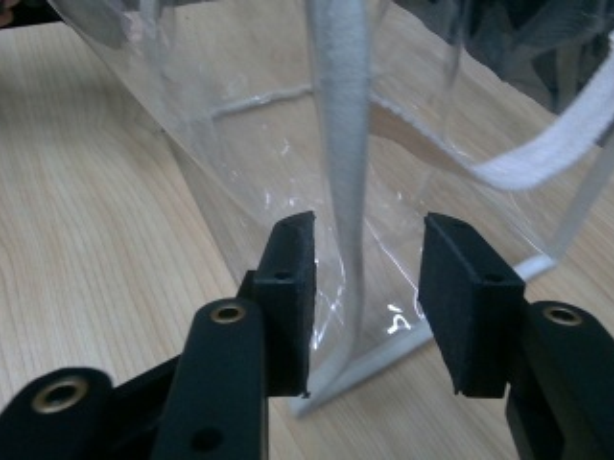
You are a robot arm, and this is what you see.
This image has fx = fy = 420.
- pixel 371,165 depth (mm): 325
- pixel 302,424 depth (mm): 203
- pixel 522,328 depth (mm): 74
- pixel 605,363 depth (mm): 59
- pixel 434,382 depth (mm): 218
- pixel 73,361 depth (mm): 219
